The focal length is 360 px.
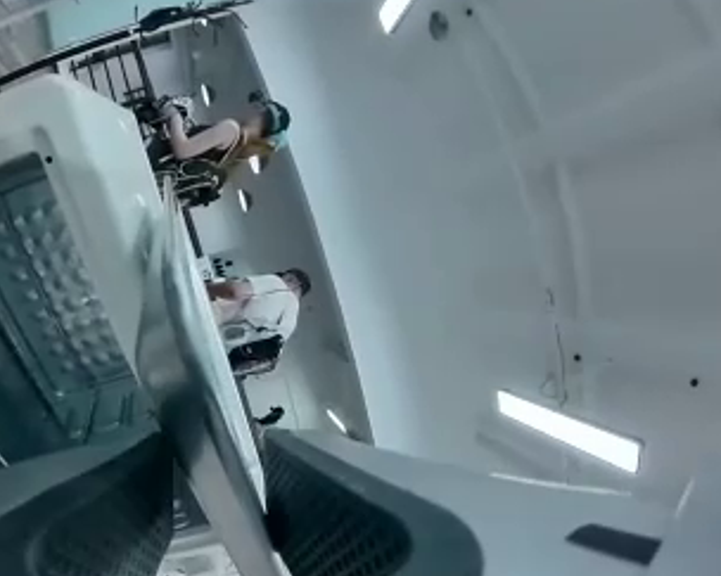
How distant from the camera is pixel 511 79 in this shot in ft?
9.200

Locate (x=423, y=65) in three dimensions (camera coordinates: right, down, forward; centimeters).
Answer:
(73.7, -209.8, 328.2)

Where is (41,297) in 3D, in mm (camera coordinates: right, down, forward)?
(-362, 18, 303)

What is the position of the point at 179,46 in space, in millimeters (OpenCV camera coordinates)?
(-1835, -2800, 3172)

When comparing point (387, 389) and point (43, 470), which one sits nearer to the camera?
point (43, 470)

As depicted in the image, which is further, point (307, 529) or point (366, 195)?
point (366, 195)

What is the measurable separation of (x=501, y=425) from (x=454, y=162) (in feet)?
8.893

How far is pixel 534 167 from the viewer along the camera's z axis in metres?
2.955

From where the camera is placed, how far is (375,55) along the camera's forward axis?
135.58 inches

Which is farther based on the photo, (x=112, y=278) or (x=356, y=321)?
(x=356, y=321)

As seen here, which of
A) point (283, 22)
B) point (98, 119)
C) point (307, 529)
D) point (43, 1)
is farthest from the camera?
point (283, 22)

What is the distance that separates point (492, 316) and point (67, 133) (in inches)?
153.89

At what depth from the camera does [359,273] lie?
140.53 inches

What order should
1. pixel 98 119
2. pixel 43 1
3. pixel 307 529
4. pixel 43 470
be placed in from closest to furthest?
pixel 43 470, pixel 307 529, pixel 98 119, pixel 43 1

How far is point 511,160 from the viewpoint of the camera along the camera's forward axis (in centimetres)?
306.6

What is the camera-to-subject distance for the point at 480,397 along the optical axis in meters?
4.126

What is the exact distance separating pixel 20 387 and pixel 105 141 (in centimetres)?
36.8

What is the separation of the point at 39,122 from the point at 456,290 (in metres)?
3.983

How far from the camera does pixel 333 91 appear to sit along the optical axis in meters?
3.418

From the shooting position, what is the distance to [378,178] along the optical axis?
362.6 centimetres

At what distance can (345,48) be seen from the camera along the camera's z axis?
3.467 m

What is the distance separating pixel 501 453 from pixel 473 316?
1.561m

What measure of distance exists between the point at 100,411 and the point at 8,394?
0.117 meters
